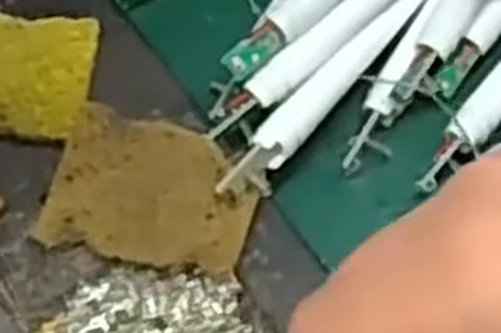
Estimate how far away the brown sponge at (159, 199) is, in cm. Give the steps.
Edges: (55, 172), (251, 225)
Real size ≈ 5.5 cm
Apparent size = √((251 - 55)² + (225 - 172)²) = 203 px
Focal length ≈ 1130 px
Distance from the camera = focal length × real size / apparent size = 1130 × 5.5 / 203 = 30.6 cm
